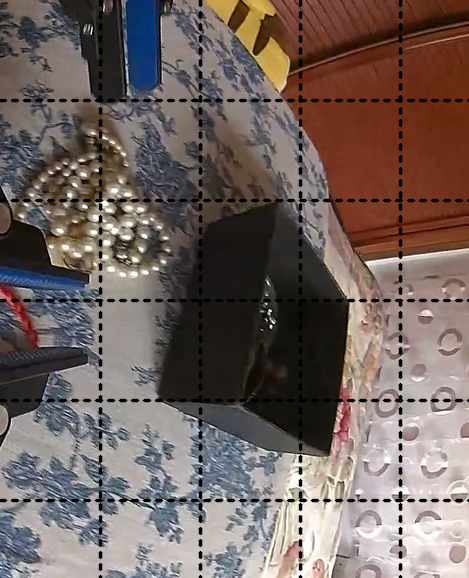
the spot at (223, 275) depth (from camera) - 9.0 in
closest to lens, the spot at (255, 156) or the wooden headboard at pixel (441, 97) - the spot at (255, 156)
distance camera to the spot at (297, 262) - 11.2 in
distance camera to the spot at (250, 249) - 9.0 in
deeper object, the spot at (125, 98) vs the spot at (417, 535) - the spot at (417, 535)
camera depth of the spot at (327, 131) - 41.6 in
